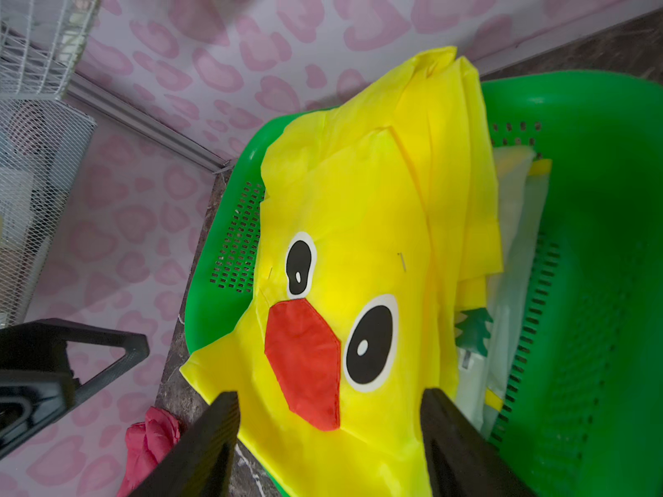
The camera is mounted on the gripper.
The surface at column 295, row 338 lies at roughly 8.9 inches from the camera.
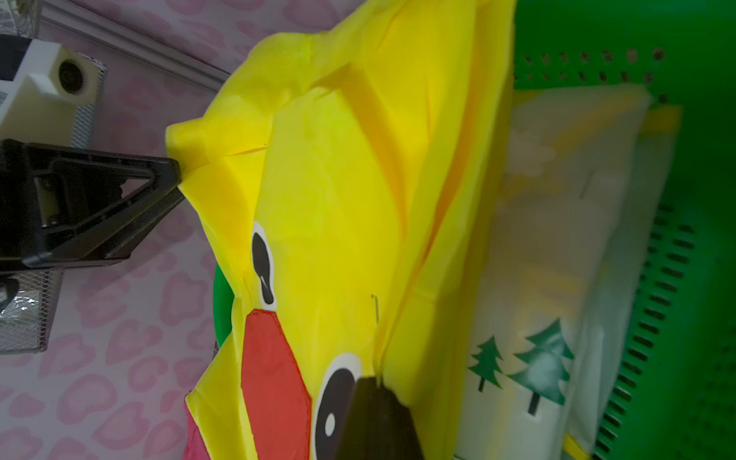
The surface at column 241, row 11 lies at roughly 15.3 inches from the camera.
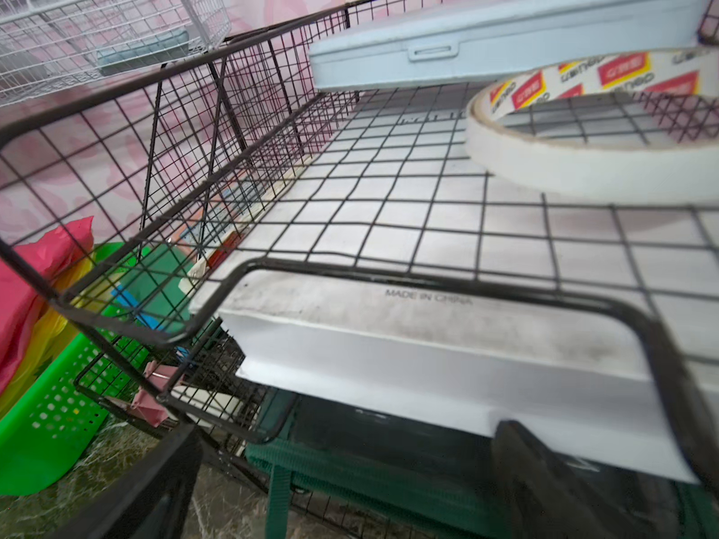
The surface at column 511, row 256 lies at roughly 3.8 inches from the camera.
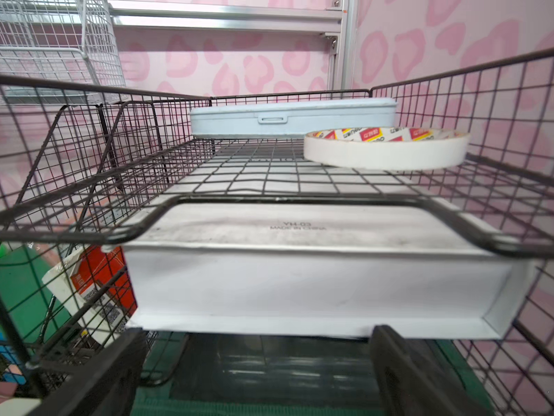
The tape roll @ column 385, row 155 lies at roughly 6.7 inches from the camera.
